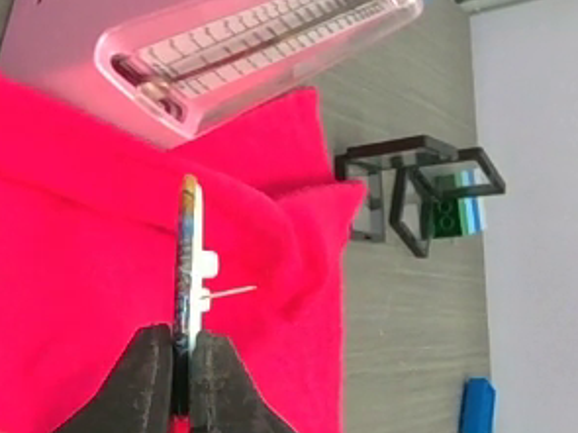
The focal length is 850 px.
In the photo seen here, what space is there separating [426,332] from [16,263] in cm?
52.9

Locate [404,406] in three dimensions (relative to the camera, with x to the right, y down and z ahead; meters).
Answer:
(0.102, 0.172, 0.779)

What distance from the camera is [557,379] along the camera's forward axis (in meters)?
0.973

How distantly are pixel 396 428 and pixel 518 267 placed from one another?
1.065 feet

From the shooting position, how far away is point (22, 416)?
0.385 metres

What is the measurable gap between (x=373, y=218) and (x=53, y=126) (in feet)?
1.366

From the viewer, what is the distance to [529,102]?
1.027 metres

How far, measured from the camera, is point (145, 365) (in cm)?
11.8

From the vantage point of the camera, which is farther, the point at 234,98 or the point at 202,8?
the point at 234,98

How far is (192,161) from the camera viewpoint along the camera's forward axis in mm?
537

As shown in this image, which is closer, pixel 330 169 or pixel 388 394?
pixel 330 169

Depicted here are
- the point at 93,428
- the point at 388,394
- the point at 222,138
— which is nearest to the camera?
the point at 93,428

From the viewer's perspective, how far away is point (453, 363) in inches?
35.29

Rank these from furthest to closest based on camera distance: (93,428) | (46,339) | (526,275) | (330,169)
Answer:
(526,275) → (330,169) → (46,339) → (93,428)

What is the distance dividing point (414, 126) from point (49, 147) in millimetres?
538

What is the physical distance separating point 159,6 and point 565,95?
28.86 inches

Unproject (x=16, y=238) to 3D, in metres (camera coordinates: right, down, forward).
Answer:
(-0.129, 0.010, 0.387)

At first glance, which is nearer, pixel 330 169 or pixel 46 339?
pixel 46 339

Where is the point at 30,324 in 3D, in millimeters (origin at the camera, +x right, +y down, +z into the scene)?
(-124, 52, 393)

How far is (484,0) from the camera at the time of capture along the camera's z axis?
3.464 feet

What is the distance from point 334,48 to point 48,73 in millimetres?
134

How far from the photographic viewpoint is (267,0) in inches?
14.33

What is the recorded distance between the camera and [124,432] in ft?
0.302
